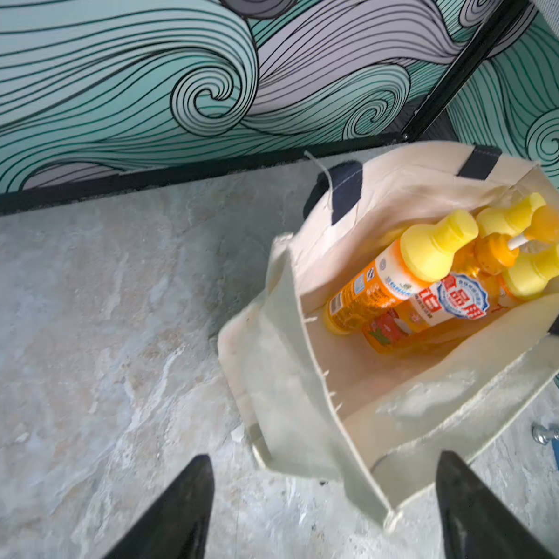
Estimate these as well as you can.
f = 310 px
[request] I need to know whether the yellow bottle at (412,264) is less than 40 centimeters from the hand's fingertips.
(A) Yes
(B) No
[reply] A
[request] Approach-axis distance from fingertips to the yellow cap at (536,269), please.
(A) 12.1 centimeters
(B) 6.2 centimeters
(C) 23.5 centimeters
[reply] C
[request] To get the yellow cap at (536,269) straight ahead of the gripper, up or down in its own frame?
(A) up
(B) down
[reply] B
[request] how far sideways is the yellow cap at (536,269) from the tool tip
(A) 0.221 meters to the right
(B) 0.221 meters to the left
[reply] A
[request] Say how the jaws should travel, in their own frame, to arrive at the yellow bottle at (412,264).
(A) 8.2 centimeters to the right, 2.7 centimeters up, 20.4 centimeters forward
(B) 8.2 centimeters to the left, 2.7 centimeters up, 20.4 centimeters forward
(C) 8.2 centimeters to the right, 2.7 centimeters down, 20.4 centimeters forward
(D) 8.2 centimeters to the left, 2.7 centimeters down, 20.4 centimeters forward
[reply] C
